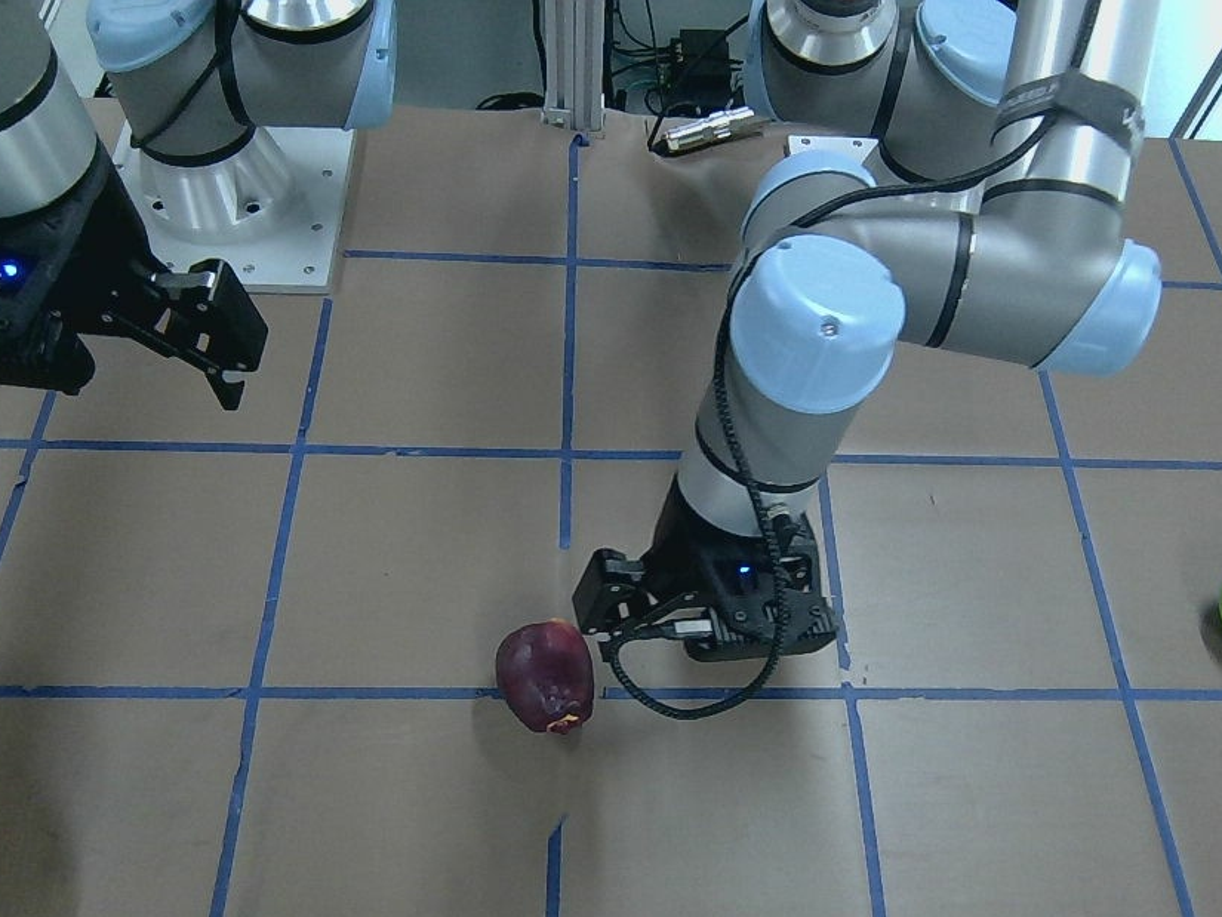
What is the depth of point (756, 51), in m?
0.956
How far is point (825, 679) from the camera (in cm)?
87.0
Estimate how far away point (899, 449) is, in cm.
99.0
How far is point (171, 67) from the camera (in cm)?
90.6
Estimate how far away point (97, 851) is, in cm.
77.1
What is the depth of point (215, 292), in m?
0.507
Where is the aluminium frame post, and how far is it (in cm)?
(575, 30), 109.0 cm
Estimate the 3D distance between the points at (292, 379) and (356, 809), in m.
0.432
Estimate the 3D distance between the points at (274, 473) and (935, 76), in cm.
70.2
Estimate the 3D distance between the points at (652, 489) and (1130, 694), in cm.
44.8
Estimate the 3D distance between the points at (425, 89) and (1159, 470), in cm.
183.0
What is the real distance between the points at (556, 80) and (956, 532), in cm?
66.1
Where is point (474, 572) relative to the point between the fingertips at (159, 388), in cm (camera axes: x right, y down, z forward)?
13.2, 11.6, 30.8
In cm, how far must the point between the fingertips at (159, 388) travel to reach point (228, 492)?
35.5
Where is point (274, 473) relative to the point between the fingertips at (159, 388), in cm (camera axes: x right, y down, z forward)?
-5.8, 2.6, 34.9
